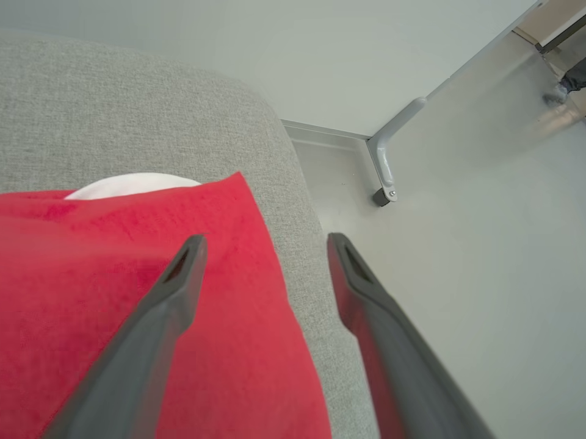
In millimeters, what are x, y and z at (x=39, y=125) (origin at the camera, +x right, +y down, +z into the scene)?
(-156, -59, 165)

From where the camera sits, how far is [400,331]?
0.232ft

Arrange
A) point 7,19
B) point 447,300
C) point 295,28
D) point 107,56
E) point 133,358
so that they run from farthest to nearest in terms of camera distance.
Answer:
point 447,300 > point 295,28 > point 7,19 > point 107,56 > point 133,358

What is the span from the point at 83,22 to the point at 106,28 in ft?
0.106

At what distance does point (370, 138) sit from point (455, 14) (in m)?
0.365

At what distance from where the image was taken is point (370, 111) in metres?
0.821

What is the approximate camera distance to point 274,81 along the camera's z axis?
0.633 metres

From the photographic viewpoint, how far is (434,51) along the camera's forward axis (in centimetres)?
68.5

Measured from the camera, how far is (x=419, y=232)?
35.94 inches

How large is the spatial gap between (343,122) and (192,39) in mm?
465

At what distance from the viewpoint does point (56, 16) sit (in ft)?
1.278

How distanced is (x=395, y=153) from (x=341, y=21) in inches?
21.44

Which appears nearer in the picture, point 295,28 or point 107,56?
point 107,56

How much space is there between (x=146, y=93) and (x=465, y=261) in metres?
0.988

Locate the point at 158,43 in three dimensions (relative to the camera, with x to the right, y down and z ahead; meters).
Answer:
(-0.227, -0.300, 0.479)

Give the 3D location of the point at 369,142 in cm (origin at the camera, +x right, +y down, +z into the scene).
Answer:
(22.5, -23.0, 92.9)

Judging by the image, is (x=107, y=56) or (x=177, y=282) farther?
(x=107, y=56)

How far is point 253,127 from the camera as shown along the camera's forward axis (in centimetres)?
28.3

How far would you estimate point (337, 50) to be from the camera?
0.610 meters

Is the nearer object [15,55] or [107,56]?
[15,55]

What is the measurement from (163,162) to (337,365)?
0.187 metres

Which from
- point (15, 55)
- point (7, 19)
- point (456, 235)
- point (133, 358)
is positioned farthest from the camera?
point (456, 235)

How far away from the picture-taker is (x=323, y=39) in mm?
576
